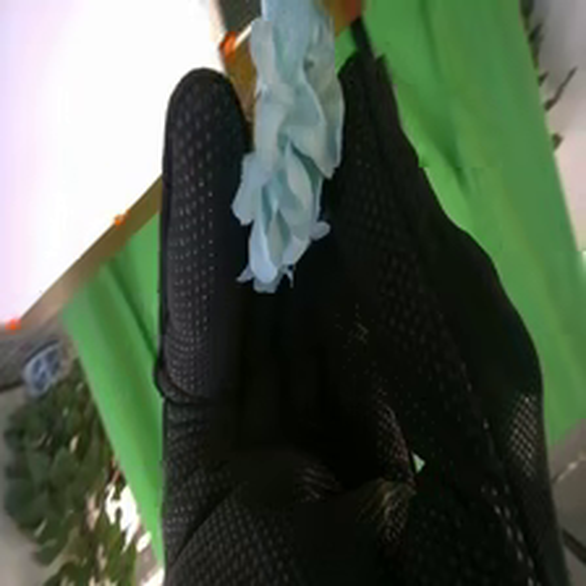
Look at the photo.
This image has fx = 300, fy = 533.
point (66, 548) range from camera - 2.46 metres
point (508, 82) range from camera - 1.28 metres
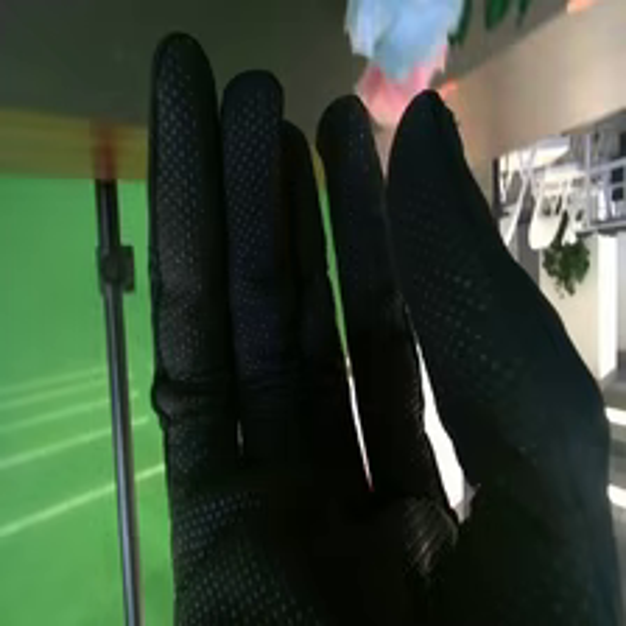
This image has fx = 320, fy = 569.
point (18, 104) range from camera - 0.20 metres
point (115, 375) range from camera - 0.36 metres
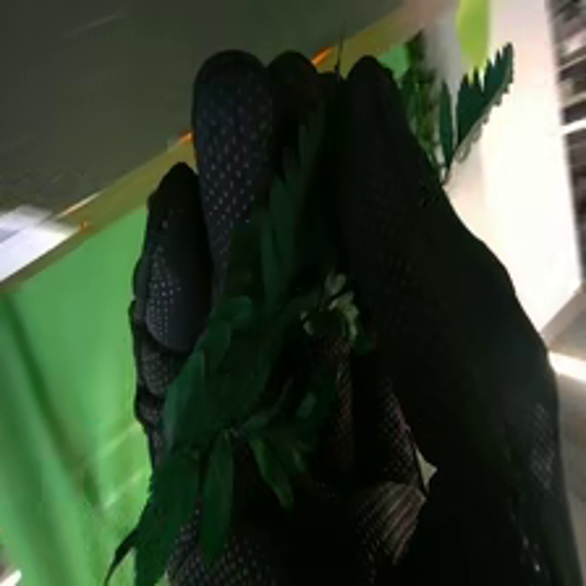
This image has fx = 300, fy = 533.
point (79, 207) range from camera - 0.30 metres
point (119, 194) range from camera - 0.33 metres
